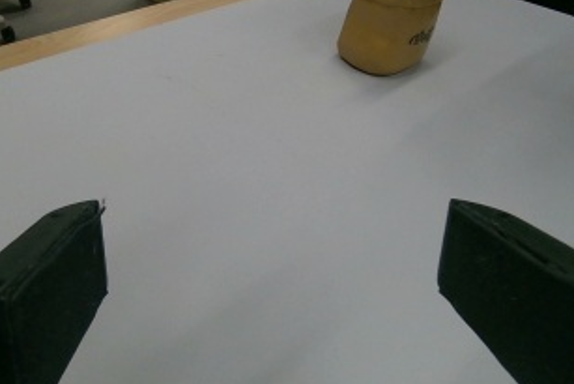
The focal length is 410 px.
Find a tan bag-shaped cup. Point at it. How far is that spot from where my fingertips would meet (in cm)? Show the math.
Where the fingertips would meet: at (265, 223), depth ≈ 11.4 cm
Tan bag-shaped cup: at (393, 10), depth ≈ 32.0 cm
Ahead = object depth - fingertip depth = 32.0 - 11.4 = 20.6 cm
Right of the fingertips ≈ 12.0 cm
Down from the fingertips ≈ -15.5 cm
Distance = sqrt(ahead^2 + right^2 + down^2) = sqrt(20.6^2 + 12.0^2 + (-15.5)^2) = 28.4 cm
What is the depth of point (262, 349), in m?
0.187
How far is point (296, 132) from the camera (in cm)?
30.1
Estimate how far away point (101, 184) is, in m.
0.260
